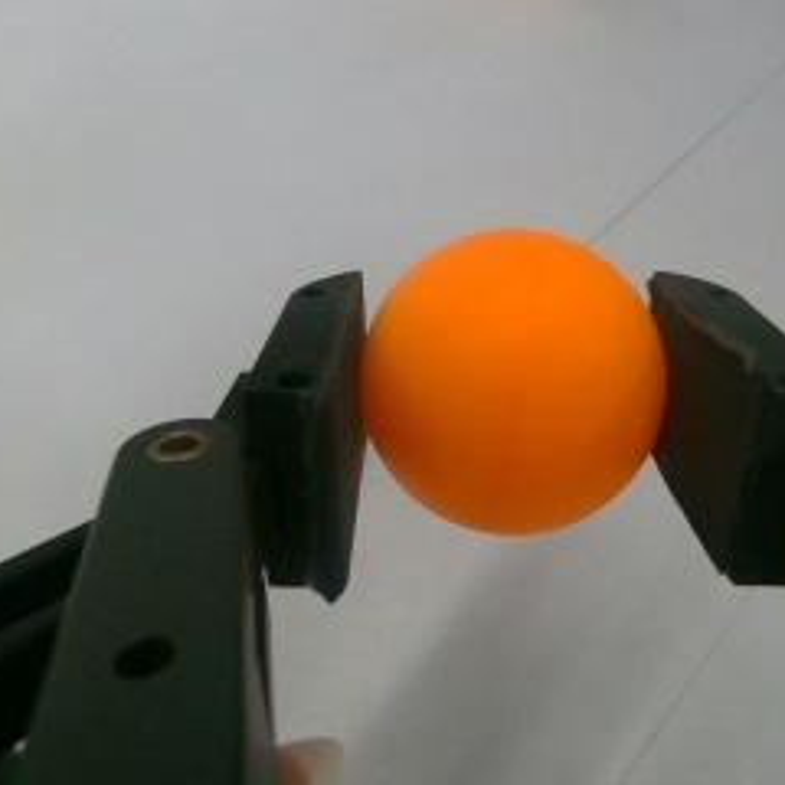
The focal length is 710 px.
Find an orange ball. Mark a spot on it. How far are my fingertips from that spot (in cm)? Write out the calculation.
Where the fingertips would meet: pixel (491, 361), depth ≈ 10.8 cm
Orange ball: pixel (511, 367), depth ≈ 8.7 cm
Forward = object depth − fingertip depth = 8.7 − 10.8 = -2.1 cm
Right of the fingertips ≈ 0.2 cm
Down from the fingertips ≈ 0.2 cm
Total distance = √(forward² + right² + down²) = √((-2.1)² + 0.2² + 0.2²) = 2.1 cm
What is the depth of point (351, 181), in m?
0.230
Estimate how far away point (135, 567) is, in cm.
6.0
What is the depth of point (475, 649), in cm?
15.2
